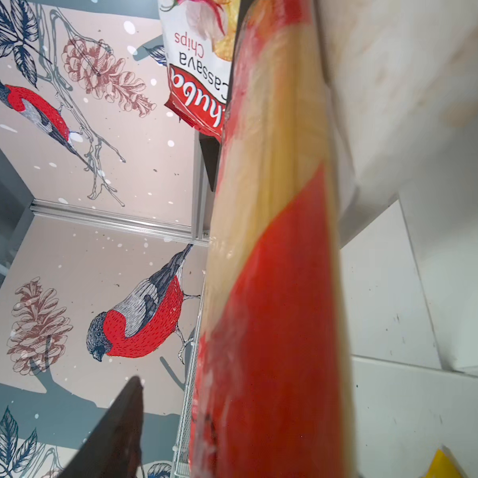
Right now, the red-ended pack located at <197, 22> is 319 millimetres from the gripper tips.
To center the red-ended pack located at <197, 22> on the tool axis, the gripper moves 7 millimetres left and 147 millimetres up.
